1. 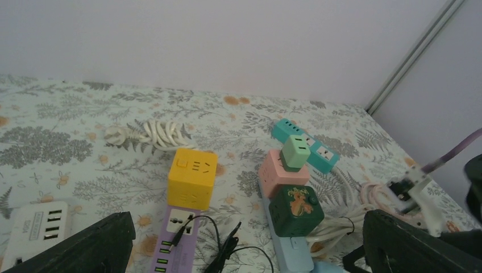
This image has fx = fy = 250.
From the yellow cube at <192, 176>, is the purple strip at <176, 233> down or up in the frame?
down
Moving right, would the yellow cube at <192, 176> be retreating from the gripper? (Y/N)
N
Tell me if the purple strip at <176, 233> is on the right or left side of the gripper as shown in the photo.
left
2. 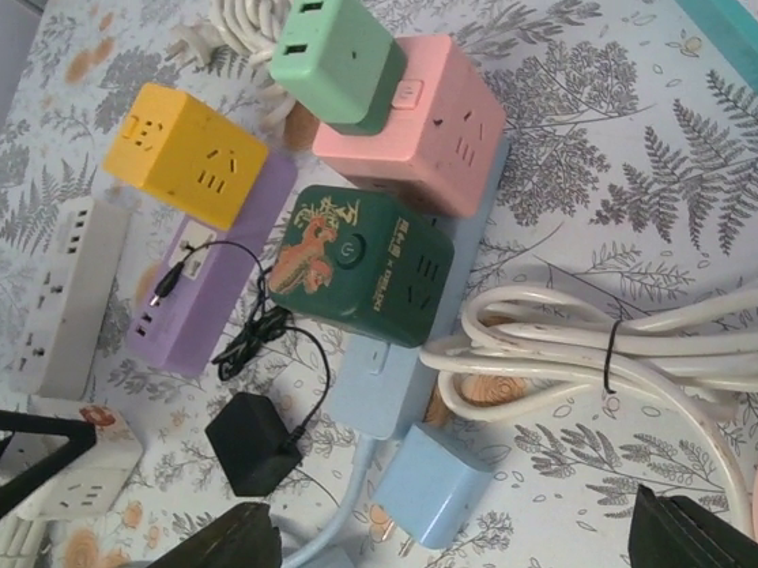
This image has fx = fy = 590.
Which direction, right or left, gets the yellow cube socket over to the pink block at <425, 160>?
right
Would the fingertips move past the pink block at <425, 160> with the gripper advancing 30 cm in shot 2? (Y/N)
Y
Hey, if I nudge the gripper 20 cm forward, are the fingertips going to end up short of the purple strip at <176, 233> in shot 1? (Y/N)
N
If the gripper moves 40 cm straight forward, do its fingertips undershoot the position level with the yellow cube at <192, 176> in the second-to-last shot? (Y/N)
N
